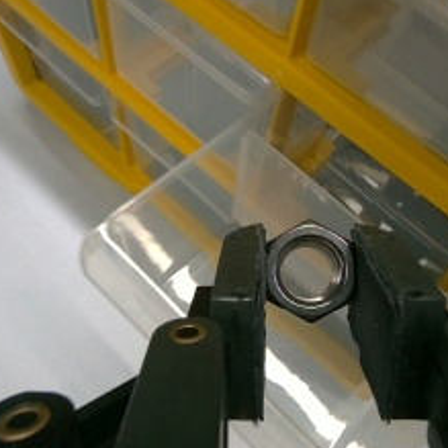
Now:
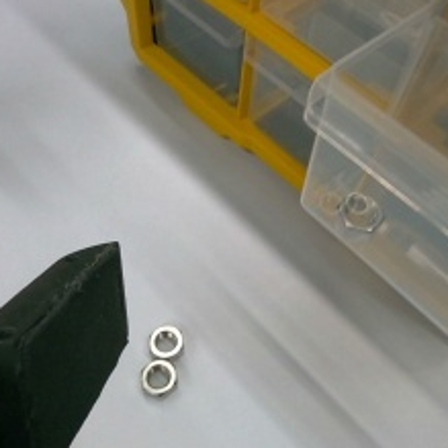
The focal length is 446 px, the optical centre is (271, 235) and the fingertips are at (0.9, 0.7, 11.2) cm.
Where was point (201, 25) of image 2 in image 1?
[65, 79]
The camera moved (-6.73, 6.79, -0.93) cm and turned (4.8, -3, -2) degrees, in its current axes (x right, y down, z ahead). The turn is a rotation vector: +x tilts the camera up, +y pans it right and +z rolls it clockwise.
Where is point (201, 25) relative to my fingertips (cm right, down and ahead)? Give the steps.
Same point in image 1: (65, 79)
Lens distortion: small
Without the rotation = (65, 79) rotated by (-4.8, 3, 2) degrees = (102, 116)
Disparity in x = 102 − 201 = -99 px
Pixels from centre = 102 − 271 = -169 px
Depth = (focal length × move right − pixels from centre × move ahead) / disparity = (446 × (-6.73) − (-169) × (-0.93)) / (-99) = (-3001.58 − 157.17) / (-99) = -3158.75 / (-99) = 31.9 cm
Right of the camera = (x − centre x) × depth / focal length = (201 − 271) × 31.9 / 446 = -5.0 cm
Down from the camera = (y − centre y) × depth / focal length = (25 − 235) × 31.9 / 446 = -15.0 cm
Offset = (right, down, depth) − fingertips = (-5.0, -15.0, 31.9) − (0.9, 0.7, 11.2) = (-5.9, -15.7, 20.7) cm
If I closed now, would that point be between the fingertips? no
